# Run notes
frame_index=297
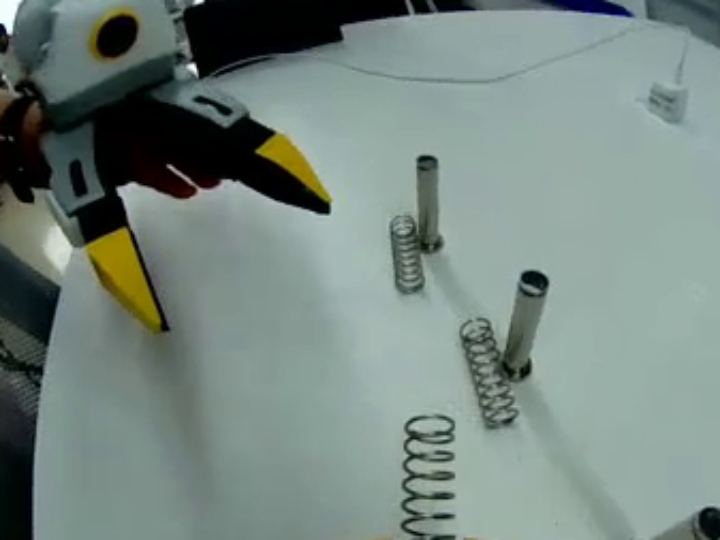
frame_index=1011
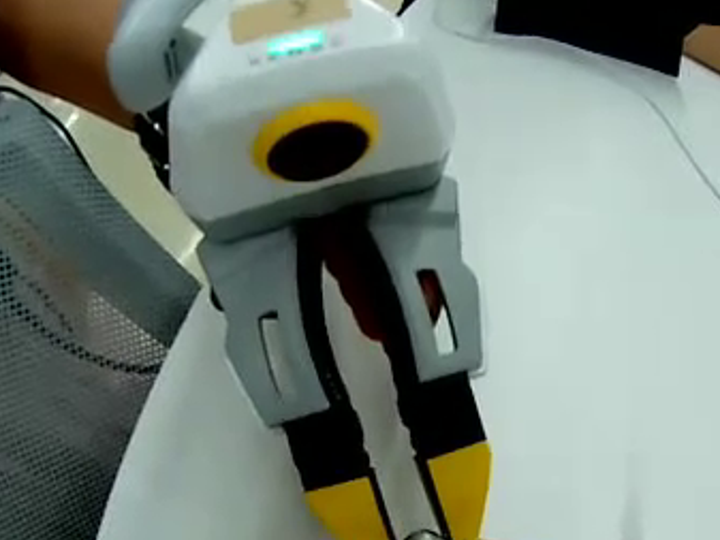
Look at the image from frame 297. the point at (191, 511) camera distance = 16.5 centimeters
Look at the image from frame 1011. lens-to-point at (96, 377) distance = 23.6 centimeters
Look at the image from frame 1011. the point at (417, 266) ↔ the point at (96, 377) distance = 21.6 centimeters
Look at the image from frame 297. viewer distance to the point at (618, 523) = 13.5 centimeters
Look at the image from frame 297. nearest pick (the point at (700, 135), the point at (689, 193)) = The point at (689, 193)
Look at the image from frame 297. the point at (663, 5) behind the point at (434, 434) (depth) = 84.5 centimeters
